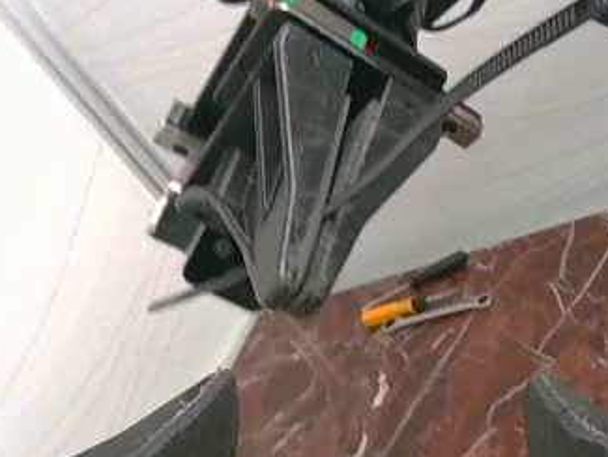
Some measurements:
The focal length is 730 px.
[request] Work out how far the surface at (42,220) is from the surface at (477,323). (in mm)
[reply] 502
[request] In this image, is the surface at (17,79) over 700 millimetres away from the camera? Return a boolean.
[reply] true
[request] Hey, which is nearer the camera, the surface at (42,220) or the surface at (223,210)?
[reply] surface at (223,210)
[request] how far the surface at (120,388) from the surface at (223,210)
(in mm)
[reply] 708
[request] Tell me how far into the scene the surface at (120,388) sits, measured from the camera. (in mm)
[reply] 881
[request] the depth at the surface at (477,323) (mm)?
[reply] 725
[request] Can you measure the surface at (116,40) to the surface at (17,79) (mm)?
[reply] 122
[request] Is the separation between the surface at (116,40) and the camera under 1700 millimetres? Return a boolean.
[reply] true
